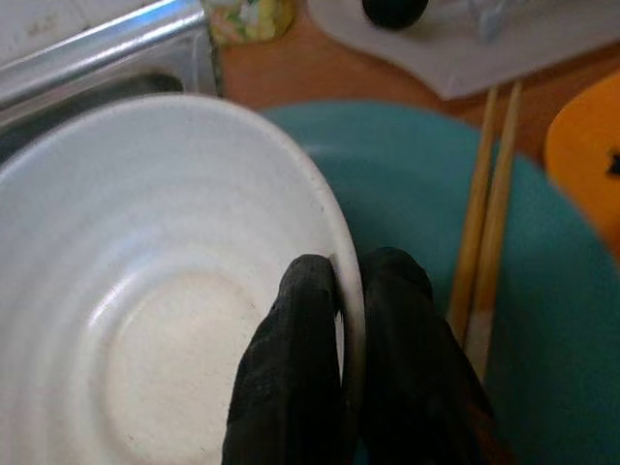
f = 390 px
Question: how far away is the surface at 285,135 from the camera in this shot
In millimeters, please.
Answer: ~100 millimeters

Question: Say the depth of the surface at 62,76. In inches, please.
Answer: ~17.3 inches

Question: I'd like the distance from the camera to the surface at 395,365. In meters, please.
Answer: ~0.061 meters

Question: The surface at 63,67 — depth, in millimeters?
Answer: ~441 millimeters

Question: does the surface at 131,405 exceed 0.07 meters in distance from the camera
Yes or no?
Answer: yes

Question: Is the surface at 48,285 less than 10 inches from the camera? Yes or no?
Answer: yes

